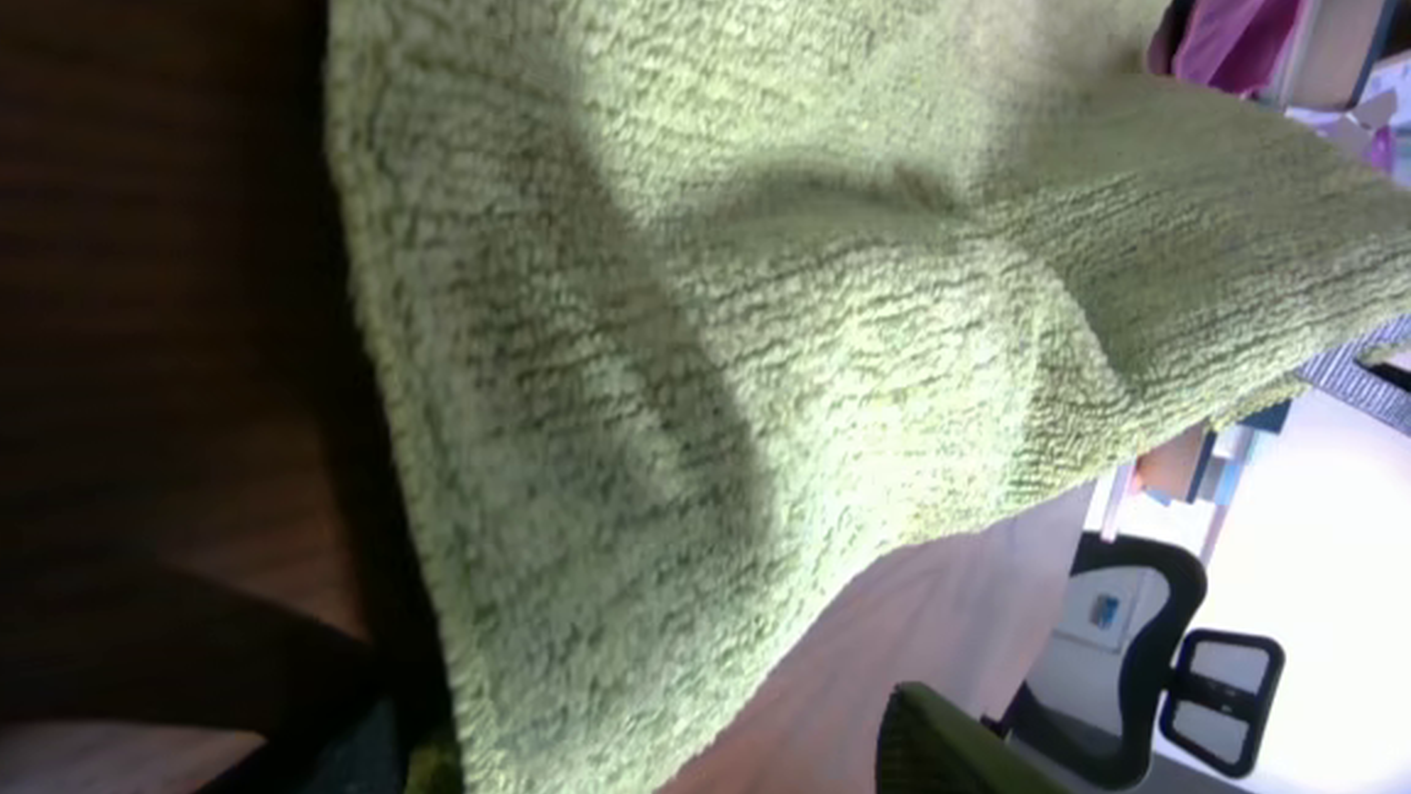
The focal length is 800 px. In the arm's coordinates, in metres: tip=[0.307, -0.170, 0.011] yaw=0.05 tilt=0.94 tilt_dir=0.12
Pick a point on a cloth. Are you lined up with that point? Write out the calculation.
Cloth: at (826, 260)
Where the gripper would land if it went straight down: (625, 718)
Offset right in the picture ~ 0.054 m
Offset up in the picture ~ 0.046 m
Picture right, in the arm's axes = (cos(yaw), sin(yaw)) = (cos(0.05), sin(0.05)) = (0.999, 0.050)
Picture up, in the arm's axes = (-sin(yaw), cos(yaw)) = (-0.050, 0.999)
Move = offset right * picture right + offset up * picture up = 0.054 * (0.999, 0.050) + 0.046 * (-0.050, 0.999) = (0.052, 0.049) m
New position = tip + move = (0.307, -0.170) + (0.052, 0.049) = (0.359, -0.121) m
Length of the move = sqrt(0.052**2 + 0.049**2) = 0.071 m
Lined up (within 0.02 m)? 0.071 >= 0.02, so no
